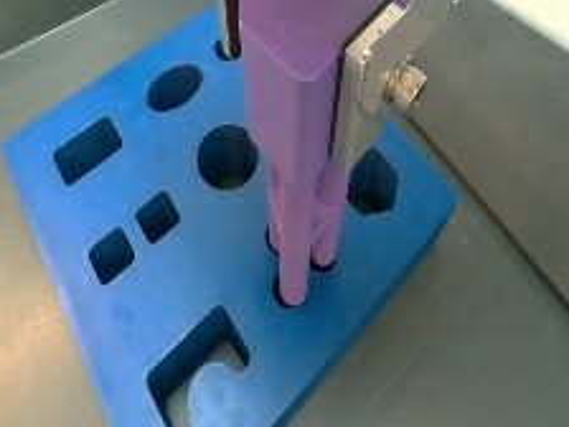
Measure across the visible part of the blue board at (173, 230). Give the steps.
True size ≈ 24.1 cm
Endpoints: (38, 117), (331, 362)
Size in pixels = √((331 − 38)² + (362 − 117)²) = 382 px
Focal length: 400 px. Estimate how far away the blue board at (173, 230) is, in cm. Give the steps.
Depth = focal length × true size / size in pixels = 400 × 24.1 / 382 = 25.2 cm
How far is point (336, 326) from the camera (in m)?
0.225
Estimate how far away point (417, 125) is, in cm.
35.3
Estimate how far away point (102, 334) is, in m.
0.221
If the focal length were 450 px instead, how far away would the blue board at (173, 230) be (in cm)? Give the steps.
Depth = focal length × true size / size in pixels = 450 × 24.1 / 382 = 28.4 cm
